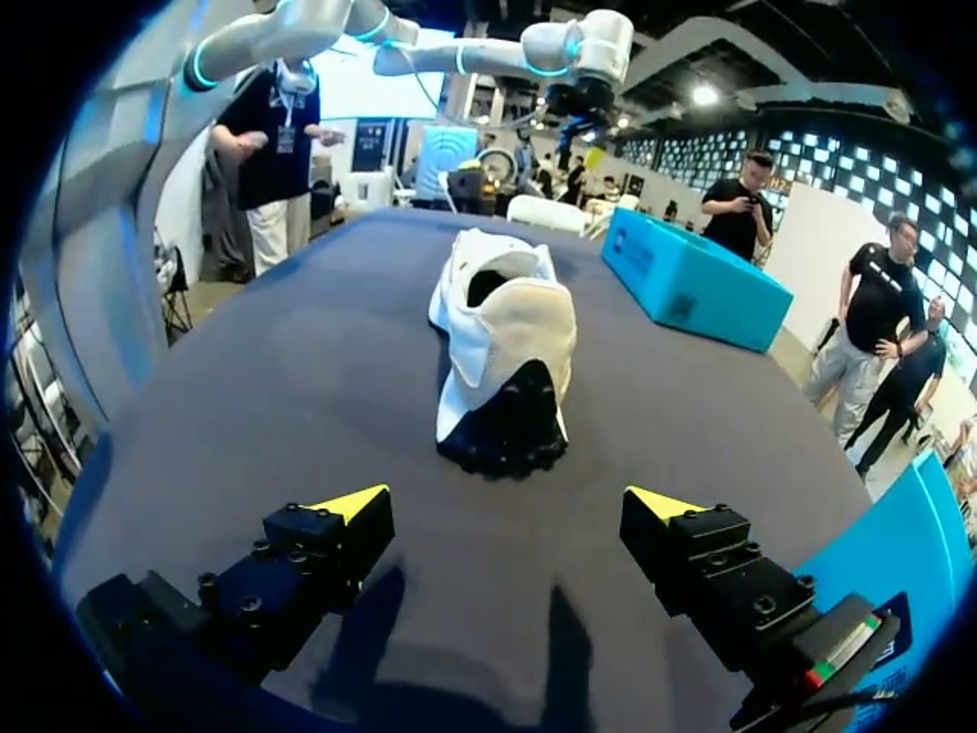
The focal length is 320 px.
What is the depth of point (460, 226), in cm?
74.3
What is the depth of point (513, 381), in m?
0.17
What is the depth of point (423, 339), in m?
0.32
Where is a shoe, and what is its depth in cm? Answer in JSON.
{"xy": [504, 312], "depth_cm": 16.3}
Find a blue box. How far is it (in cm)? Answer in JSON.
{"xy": [690, 283], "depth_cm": 42.6}
